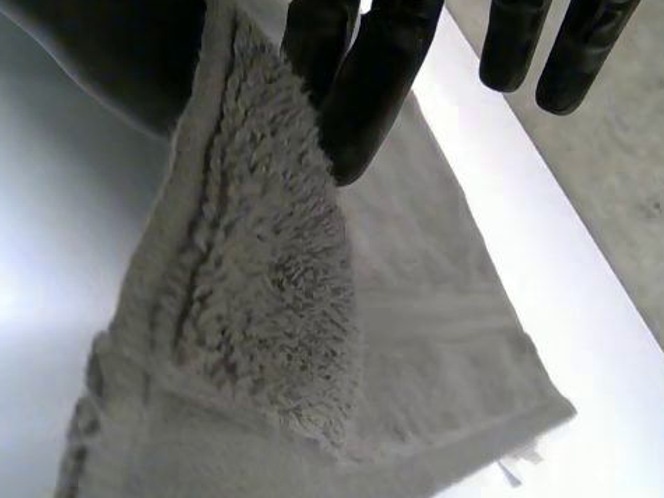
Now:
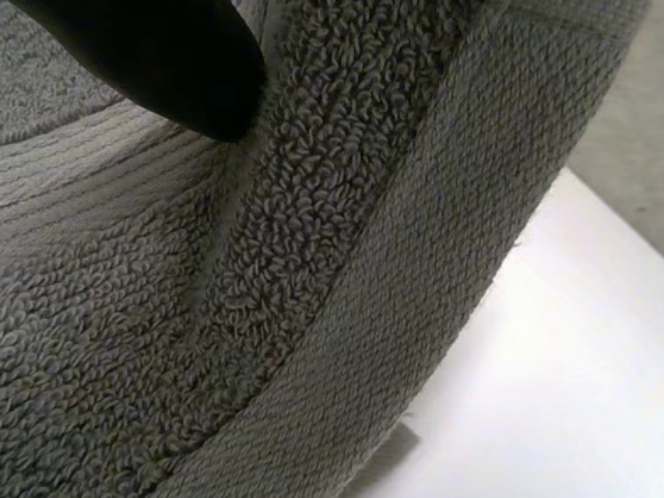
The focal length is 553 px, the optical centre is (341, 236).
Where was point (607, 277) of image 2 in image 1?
[662, 448]
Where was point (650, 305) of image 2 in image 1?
out of view
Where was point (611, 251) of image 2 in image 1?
out of view
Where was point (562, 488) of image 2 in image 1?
out of view
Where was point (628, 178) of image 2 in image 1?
out of view
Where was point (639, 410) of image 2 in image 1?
out of view
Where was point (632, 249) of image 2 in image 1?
out of view
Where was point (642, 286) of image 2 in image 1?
out of view
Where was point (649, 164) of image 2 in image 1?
out of view
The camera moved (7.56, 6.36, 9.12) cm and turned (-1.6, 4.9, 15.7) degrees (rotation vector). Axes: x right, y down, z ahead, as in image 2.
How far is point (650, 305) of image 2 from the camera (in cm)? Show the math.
Same point in image 1: out of view, so can't triangulate
Depth by eye ≈ 41.8 cm
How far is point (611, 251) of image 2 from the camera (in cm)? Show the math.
Same point in image 1: out of view, so can't triangulate
Depth by eye ≈ 45.7 cm
